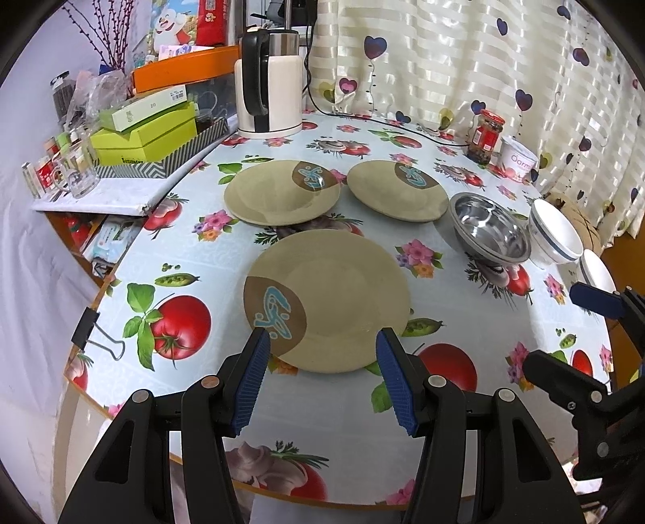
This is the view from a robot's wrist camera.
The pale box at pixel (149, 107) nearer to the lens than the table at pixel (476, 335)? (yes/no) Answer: No.
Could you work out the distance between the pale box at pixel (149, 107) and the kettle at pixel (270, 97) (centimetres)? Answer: I'd say 22.9 centimetres.
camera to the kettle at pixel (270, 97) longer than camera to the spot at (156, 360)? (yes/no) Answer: Yes.
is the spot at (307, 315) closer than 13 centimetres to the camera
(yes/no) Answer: No.
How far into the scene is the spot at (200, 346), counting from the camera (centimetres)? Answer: Roughly 19.1 centimetres from the viewpoint.
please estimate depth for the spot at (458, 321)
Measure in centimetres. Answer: It's roughly 21.6 centimetres from the lens.
